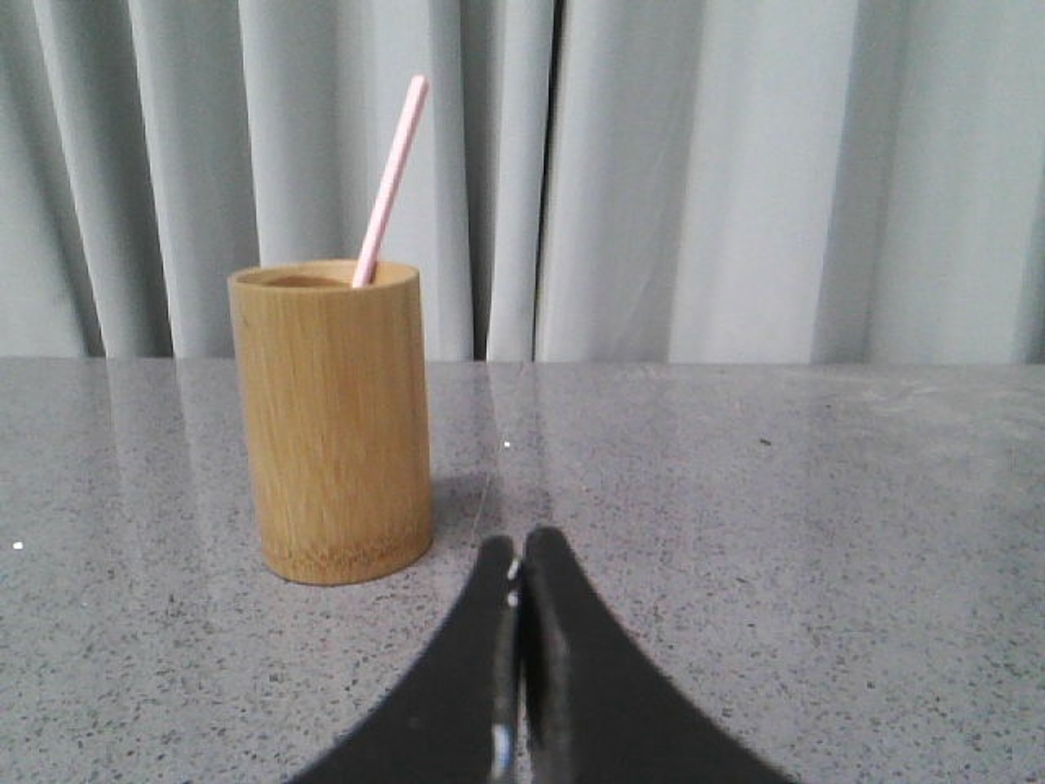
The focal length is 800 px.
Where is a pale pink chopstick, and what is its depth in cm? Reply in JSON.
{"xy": [389, 178], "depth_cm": 38.7}
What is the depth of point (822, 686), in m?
0.282
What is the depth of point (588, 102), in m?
0.635
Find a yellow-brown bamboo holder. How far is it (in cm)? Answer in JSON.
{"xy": [333, 420], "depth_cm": 32.7}
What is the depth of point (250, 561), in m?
0.370
